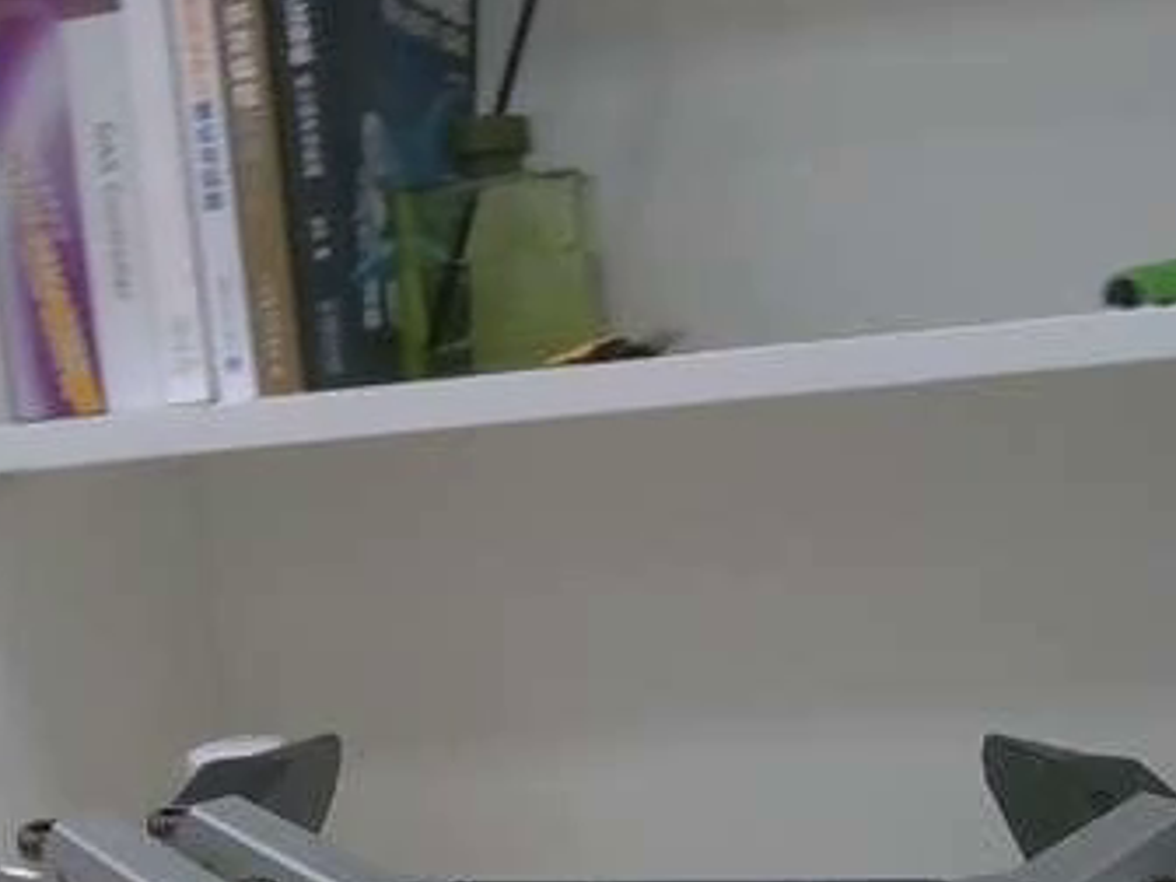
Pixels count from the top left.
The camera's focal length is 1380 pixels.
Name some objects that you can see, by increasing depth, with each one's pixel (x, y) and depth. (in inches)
1. white book: [106, 155], 22.9 in
2. green glass bottle: [498, 264], 24.3 in

